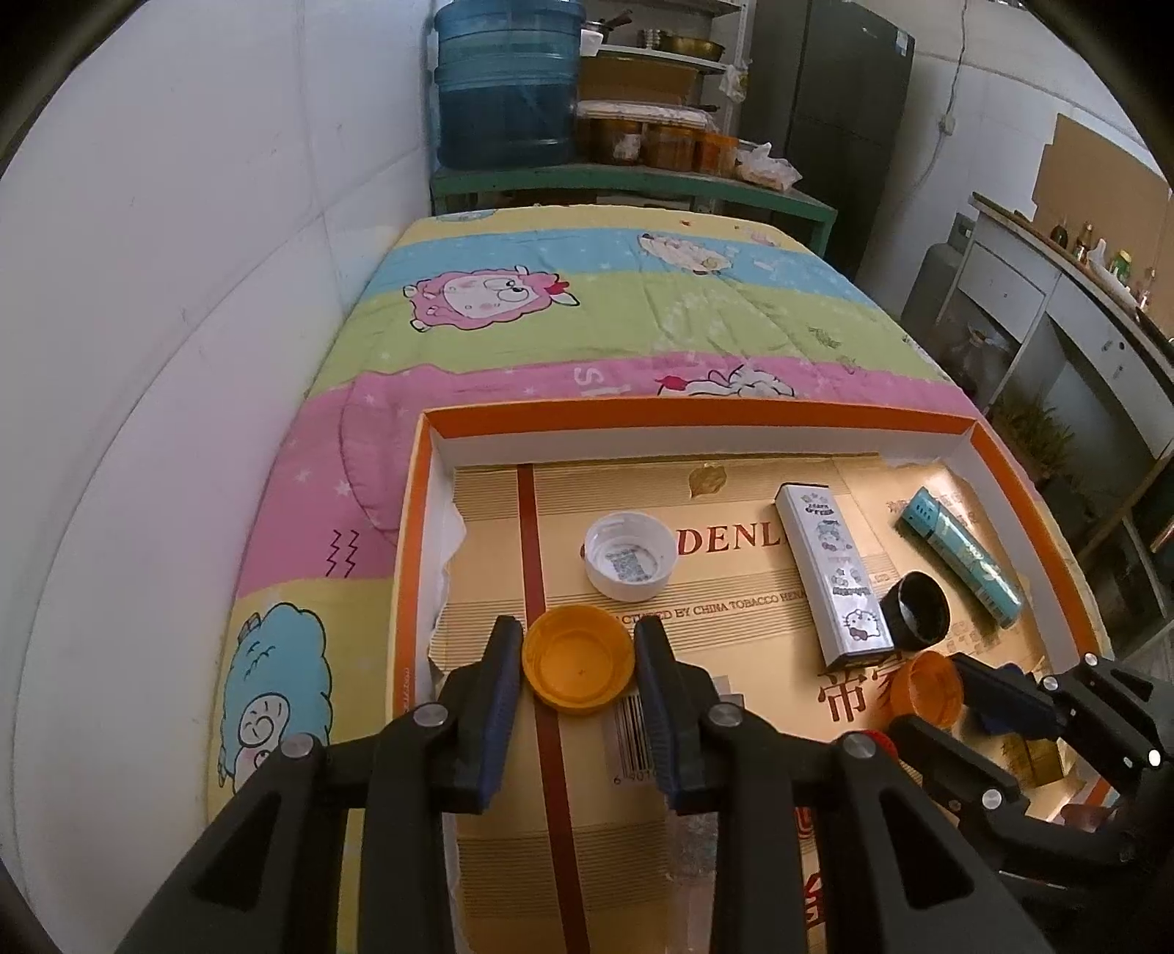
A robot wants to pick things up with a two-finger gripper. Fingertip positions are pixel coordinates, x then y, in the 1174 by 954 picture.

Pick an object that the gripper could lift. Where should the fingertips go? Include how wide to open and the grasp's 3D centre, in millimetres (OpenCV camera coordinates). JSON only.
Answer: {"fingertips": [[555, 547], [701, 582]], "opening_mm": 52, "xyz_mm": [16, 18, 152]}

